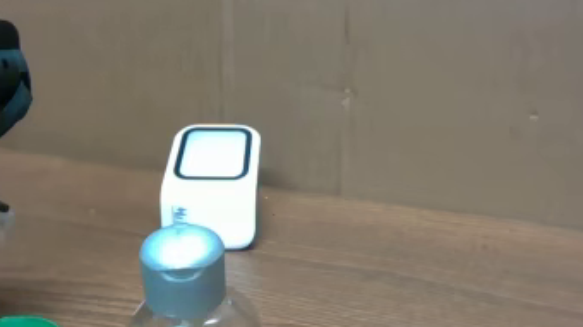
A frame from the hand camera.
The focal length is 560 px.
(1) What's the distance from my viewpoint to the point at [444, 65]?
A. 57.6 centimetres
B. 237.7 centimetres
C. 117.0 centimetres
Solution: A
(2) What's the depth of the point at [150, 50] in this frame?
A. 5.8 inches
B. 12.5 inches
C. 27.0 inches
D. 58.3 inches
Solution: C
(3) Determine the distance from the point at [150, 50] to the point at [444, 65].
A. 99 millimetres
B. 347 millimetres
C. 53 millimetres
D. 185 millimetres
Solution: B
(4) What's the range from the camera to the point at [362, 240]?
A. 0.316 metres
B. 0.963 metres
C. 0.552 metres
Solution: C
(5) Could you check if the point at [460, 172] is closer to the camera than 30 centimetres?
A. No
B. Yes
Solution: A
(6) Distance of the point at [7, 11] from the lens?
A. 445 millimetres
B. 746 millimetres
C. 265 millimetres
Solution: B
